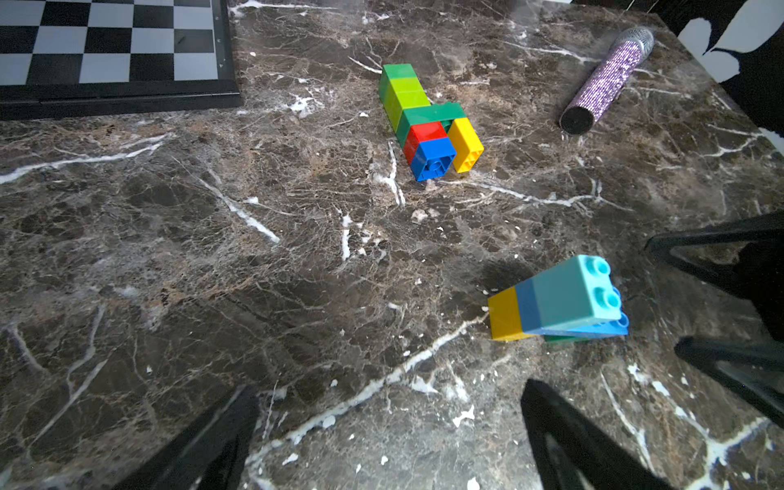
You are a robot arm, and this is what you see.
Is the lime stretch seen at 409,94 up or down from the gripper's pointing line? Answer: Go up.
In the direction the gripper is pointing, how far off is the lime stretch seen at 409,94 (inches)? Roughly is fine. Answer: I'd say 9 inches.
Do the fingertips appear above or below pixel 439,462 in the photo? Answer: In the photo, the fingertips are above pixel 439,462.
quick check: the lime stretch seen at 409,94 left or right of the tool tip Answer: Should be right.
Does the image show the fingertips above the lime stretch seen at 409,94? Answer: No.
